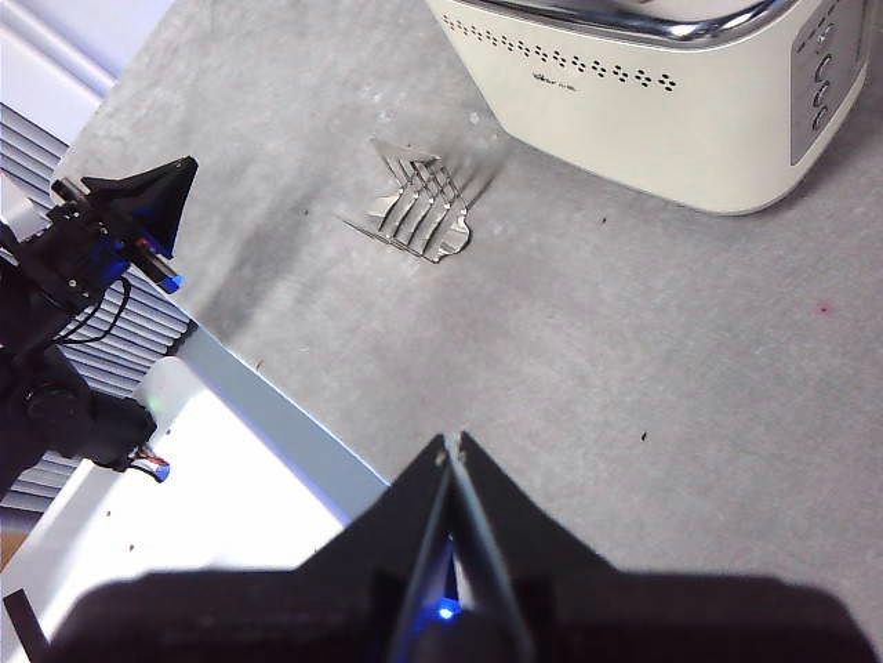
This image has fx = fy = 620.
How far does the arm still need to advance before the fingertips are even with the rack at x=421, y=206 (mm)? Answer in a sentence.
Counting only the direction the gripper points, the rack is ahead of the jaw tips by 443 millimetres.
Does the extended centerline of the gripper come within 21 millimetres of the rack? (Y/N)
N
how should the end effector move to reach the toaster, relative to itself
Give it in mm. Answer in a sentence.
The gripper-frame move from the fingertips to the toaster is 110 millimetres right, 74 millimetres up and 226 millimetres forward.
